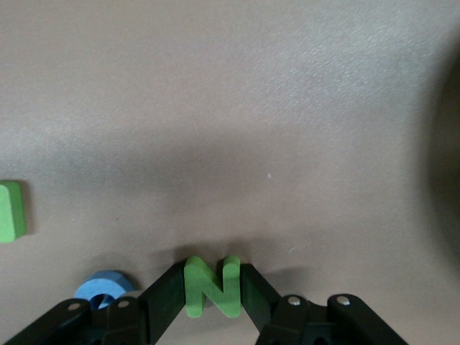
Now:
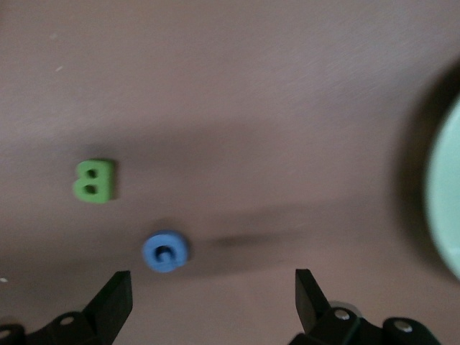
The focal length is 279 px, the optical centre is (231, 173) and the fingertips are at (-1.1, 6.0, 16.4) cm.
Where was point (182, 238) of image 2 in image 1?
[126, 280]
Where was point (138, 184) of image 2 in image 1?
[60, 211]
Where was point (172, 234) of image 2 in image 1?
[111, 277]
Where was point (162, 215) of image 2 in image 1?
[98, 252]
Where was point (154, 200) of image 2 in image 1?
[84, 232]
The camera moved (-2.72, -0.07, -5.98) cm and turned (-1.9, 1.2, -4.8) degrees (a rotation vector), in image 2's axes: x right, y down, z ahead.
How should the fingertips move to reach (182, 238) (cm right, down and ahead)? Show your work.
Same point in image 1: (126, 280)
Lens distortion: small
With the camera's turn undone = (126, 280) rotated by (1.9, -1.2, 4.8) degrees = (112, 261)
Disparity in x = 112 - 182 = -70 px
Pixels from centre = 112 - 231 = -119 px
Depth = (focal length × move right - pixels from centre × move ahead) / disparity = (279 × (-2.72) - (-119) × (-5.98)) / (-70) = (-758.88 - 711.62) / (-70) = -1470.5 / (-70) = 21.0 cm
Right of the camera = (x - centre x) × depth / focal length = (182 - 231) × 21.0 / 279 = -3.7 cm
Down from the camera = (y - centre y) × depth / focal length = (238 - 173) × 21.0 / 279 = 4.9 cm
Offset = (right, down, depth) - fingertips = (-3.7, 4.9, 21.0) - (-1.1, 6.0, 16.4) = (-2.6, -1.1, 4.6) cm
Between the fingers? no
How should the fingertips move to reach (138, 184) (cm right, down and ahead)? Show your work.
Same point in image 1: (60, 211)
Lens distortion: small
With the camera's turn undone = (60, 211) rotated by (1.9, -1.2, 4.8) degrees = (50, 187)
Disparity in x = 50 - 138 = -88 px
Pixels from centre = 50 - 231 = -181 px
Depth = (focal length × move right - pixels from centre × move ahead) / disparity = (279 × (-2.72) - (-181) × (-5.98)) / (-88) = (-758.88 - 1082.38) / (-88) = -1841.26 / (-88) = 20.9 cm
Right of the camera = (x - centre x) × depth / focal length = (138 - 231) × 20.9 / 279 = -7.0 cm
Down from the camera = (y - centre y) × depth / focal length = (184 - 173) × 20.9 / 279 = 0.8 cm
Offset = (right, down, depth) - fingertips = (-7.0, 0.8, 20.9) - (-1.1, 6.0, 16.4) = (-5.9, -5.2, 4.5) cm
Between the fingers? no
